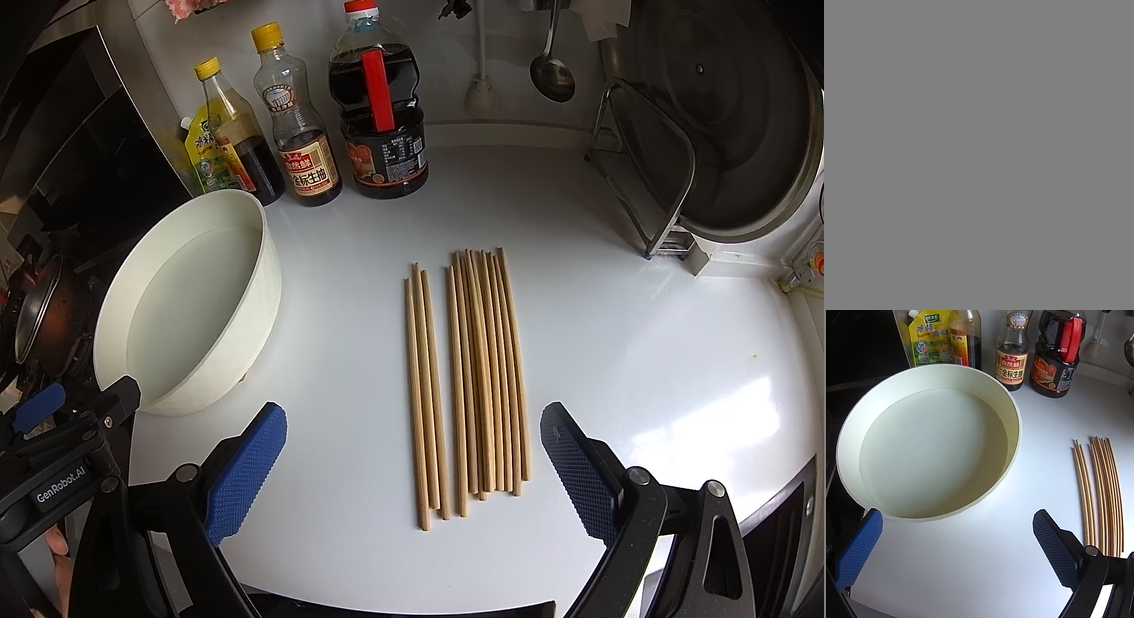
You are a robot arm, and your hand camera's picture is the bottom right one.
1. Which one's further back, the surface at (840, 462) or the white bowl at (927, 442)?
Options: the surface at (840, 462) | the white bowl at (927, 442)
the white bowl at (927, 442)
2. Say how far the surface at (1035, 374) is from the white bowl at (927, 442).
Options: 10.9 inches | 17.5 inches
10.9 inches
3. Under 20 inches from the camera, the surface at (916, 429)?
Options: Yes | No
Yes
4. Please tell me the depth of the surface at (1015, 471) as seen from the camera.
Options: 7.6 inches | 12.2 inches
12.2 inches
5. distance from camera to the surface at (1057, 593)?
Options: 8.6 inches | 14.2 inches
8.6 inches
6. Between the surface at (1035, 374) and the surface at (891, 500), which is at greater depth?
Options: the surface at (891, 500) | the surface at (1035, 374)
the surface at (1035, 374)
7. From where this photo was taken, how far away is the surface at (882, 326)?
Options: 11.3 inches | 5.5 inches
11.3 inches
